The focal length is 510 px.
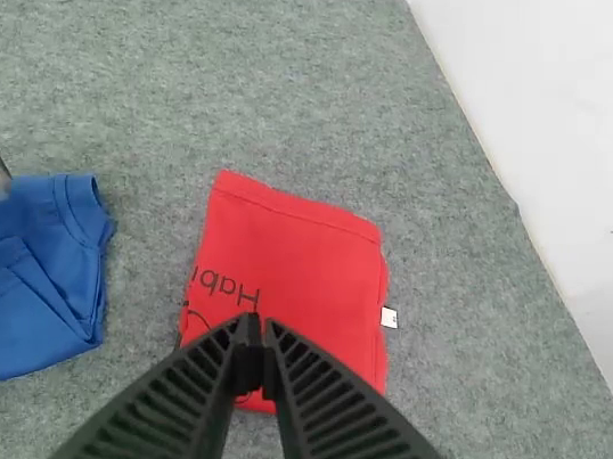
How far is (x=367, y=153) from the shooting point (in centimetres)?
50.0

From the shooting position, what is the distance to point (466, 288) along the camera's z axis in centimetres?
46.9

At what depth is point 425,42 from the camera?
61.0cm

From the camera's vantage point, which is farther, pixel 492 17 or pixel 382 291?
pixel 492 17

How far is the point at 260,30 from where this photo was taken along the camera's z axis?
0.521 m

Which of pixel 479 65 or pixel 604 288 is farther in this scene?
pixel 479 65

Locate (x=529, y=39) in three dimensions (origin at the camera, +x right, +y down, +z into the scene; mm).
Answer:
(209, -179, 495)

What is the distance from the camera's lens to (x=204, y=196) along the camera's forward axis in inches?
16.20

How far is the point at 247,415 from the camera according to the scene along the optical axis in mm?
347

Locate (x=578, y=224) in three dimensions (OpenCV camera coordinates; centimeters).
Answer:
(25.0, -0.4, 48.0)

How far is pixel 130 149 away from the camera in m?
0.406

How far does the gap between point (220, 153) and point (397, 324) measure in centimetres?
20.6

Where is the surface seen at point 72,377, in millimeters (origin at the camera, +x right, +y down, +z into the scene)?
(-147, 93, 318)

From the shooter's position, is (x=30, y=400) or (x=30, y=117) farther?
(x=30, y=117)

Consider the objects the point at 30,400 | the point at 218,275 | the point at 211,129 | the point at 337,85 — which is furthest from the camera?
the point at 337,85

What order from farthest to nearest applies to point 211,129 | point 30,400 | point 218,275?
point 211,129 → point 218,275 → point 30,400

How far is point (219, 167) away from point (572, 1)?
33.3cm

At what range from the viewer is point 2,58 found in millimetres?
401

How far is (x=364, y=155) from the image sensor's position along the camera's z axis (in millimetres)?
496

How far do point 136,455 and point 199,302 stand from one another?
0.277m

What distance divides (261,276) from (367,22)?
0.356 meters

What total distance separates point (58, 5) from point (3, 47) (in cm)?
6.7

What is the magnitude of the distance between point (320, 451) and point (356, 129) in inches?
17.45
